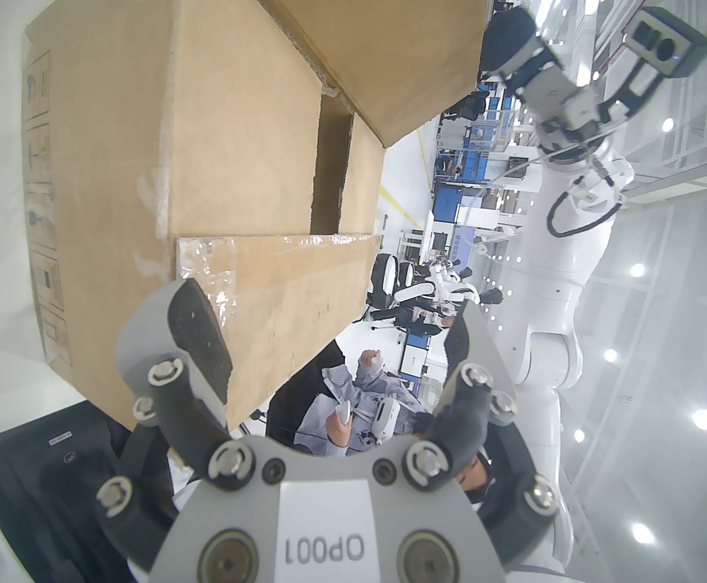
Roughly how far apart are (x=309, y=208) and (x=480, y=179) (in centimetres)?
861.0

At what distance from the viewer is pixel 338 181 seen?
269mm

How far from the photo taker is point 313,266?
0.724ft

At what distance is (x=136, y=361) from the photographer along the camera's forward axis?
80 mm

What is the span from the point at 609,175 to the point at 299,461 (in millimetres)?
407

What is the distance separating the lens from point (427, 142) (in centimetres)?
575.2

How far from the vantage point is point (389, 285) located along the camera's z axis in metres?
3.50

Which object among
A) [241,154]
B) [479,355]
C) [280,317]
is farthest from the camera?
[280,317]

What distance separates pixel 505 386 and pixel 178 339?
108 mm

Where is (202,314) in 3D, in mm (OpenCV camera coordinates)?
(-52, 10, 102)

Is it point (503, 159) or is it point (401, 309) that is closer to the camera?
point (401, 309)

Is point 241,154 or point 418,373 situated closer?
point 241,154

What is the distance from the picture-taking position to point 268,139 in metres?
0.15

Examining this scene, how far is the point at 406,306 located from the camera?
3970 mm

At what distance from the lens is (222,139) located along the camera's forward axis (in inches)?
4.78

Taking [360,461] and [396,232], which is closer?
[360,461]

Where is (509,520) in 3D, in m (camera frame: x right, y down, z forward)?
(0.042, 0.056, 0.059)

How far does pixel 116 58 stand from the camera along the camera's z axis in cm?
9.9

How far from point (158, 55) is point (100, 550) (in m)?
0.82

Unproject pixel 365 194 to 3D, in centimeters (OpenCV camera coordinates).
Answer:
(3.5, -11.3, 31.7)

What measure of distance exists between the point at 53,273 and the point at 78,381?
2.73 inches

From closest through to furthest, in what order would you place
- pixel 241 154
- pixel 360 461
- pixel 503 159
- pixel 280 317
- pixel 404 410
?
pixel 360 461
pixel 241 154
pixel 280 317
pixel 404 410
pixel 503 159

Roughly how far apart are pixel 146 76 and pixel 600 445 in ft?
25.25
